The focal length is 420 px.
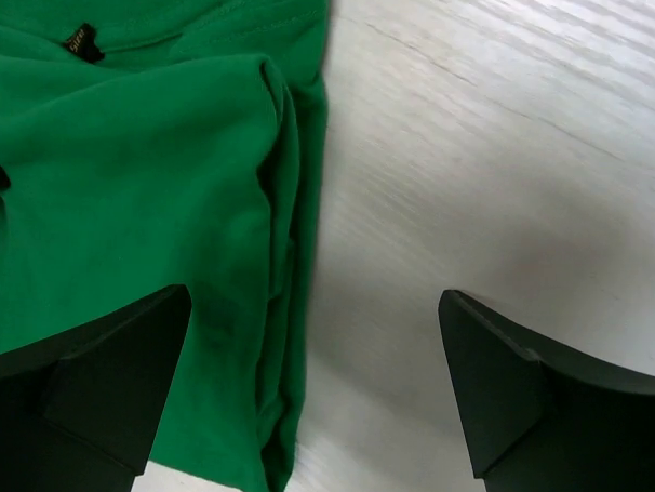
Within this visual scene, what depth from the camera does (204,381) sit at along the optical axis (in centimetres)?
17.0

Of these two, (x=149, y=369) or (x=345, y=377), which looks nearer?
(x=149, y=369)

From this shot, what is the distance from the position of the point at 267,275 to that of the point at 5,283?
15.7cm

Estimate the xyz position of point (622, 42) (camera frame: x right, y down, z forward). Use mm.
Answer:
(77, -53, 110)

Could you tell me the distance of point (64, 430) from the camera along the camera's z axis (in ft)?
0.266

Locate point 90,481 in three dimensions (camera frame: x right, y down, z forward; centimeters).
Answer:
(-5.1, 5.1, 9.0)

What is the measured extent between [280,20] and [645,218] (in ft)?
0.429

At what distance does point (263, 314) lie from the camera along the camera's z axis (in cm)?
16.0

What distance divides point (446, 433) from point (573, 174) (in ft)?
0.353

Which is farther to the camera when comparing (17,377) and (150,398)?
(150,398)

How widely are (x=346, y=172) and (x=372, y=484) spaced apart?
0.141 metres

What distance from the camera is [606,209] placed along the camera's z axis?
4.82 inches

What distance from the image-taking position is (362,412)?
18.1cm

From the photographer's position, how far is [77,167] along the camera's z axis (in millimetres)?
175

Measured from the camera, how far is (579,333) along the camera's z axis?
0.444 feet

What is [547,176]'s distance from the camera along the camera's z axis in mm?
127

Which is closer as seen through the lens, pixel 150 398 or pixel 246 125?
pixel 150 398

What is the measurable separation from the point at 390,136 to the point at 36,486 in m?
0.129

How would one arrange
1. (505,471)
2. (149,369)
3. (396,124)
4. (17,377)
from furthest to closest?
(396,124), (149,369), (505,471), (17,377)

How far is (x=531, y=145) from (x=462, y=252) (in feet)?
0.131

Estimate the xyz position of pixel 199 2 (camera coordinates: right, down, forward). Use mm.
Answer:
(-47, -90, 156)

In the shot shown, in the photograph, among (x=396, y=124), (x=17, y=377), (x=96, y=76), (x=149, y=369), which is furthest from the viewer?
(x=96, y=76)

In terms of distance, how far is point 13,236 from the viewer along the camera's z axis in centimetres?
20.6
